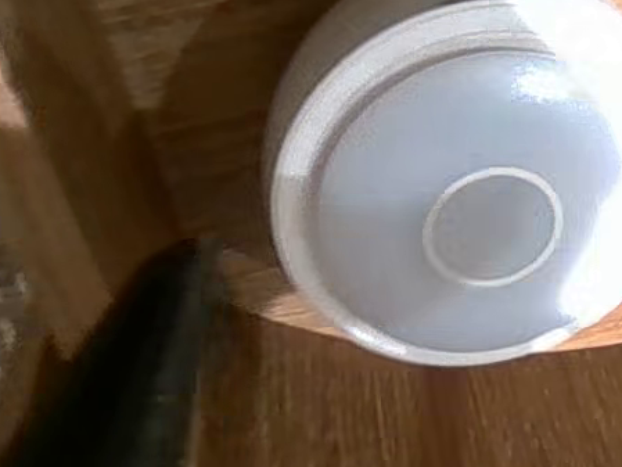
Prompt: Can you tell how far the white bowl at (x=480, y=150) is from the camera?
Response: The white bowl at (x=480, y=150) sits 15.9 cm from the camera.

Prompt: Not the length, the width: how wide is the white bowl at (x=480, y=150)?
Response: The breadth of the white bowl at (x=480, y=150) is about 7.6 cm.

